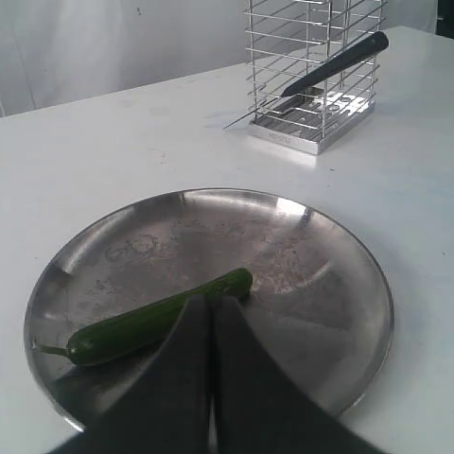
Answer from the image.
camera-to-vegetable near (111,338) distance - 0.297 m
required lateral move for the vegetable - left
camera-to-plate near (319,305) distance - 0.330 m
